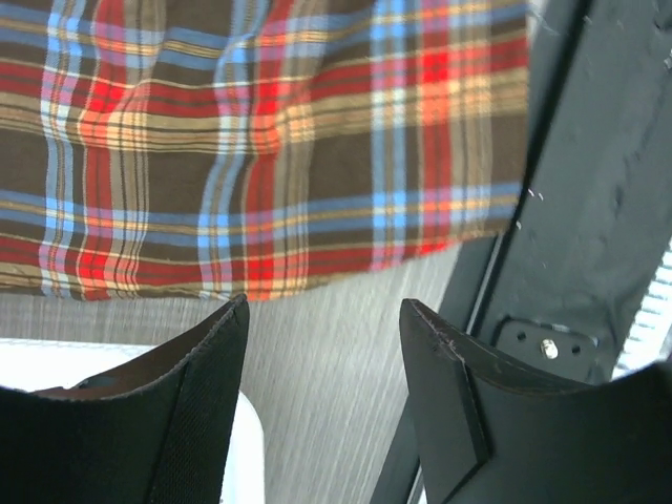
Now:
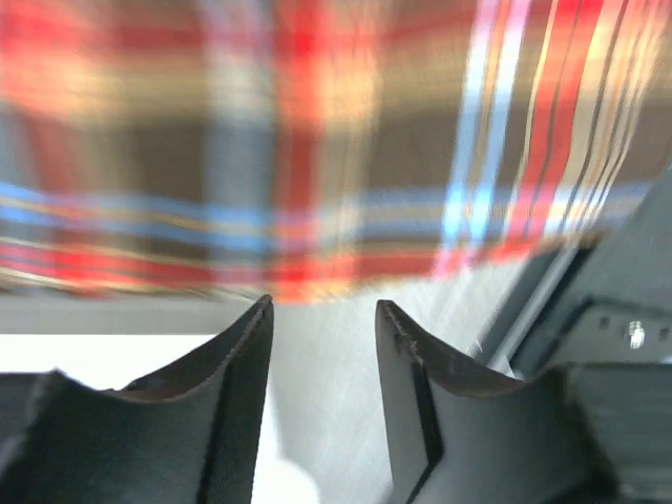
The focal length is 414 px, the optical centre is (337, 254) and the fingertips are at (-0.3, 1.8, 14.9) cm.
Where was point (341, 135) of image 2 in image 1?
[292, 155]
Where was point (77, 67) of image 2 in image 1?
[118, 108]
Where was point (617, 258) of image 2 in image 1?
[521, 279]
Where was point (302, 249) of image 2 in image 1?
[271, 250]
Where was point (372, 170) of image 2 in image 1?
[318, 184]
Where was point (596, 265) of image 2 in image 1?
[506, 285]
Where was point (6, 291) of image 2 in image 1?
[34, 291]
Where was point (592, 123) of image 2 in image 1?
[462, 138]
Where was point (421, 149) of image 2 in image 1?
[350, 167]
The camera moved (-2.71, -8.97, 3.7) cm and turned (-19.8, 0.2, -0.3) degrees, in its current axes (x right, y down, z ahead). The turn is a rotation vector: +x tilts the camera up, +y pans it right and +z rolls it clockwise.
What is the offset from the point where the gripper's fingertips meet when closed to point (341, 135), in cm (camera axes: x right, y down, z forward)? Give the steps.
Same point in image 1: (292, 155)
Lens distortion: small
With the camera's turn undone = (292, 155) rotated by (19.8, -0.2, 0.3) degrees = (284, -18)
Disparity in y = -18 − 135 = -153 px
Pixels from centre = -18 − 254 = -272 px
Depth = (focal length × move down − pixels from centre × move ahead) / disparity = (414 × (-8.97) − (-272) × 3.7) / (-153) = (-3713.58 − (-1006.4)) / (-153) = -2707.18 / (-153) = 17.7 cm
Right of the camera = (x − centre x) × depth / focal length = (341 − 337) × 17.7 / 414 = 0.2 cm
Down from the camera = (y − centre y) × depth / focal length = (135 − 254) × 17.7 / 414 = -5.1 cm
From the fingertips = (right, down, depth) − fingertips = (0.2, -5.1, 17.7) − (-0.3, 1.8, 14.9) = (0.5, -6.9, 2.8) cm
Between the fingers? no
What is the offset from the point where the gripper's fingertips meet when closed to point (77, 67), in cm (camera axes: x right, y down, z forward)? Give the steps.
Same point in image 1: (118, 108)
Lens distortion: small
With the camera's turn undone = (118, 108) rotated by (19.8, -0.2, 0.3) degrees = (69, -86)
Disparity in y = -86 − 67 = -153 px
Pixels from centre = -86 − 254 = -340 px
Depth = (focal length × move down − pixels from centre × move ahead) / disparity = (414 × (-8.97) − (-340) × 3.7) / (-153) = (-3713.58 − (-1258)) / (-153) = -2455.58 / (-153) = 16.0 cm
Right of the camera ≈ -10.2 cm
Down from the camera ≈ -7.3 cm
From the fingertips = (right, down, depth) − fingertips = (-10.2, -7.3, 16.0) − (-0.3, 1.8, 14.9) = (-9.9, -9.1, 1.1) cm
Between the fingers? no
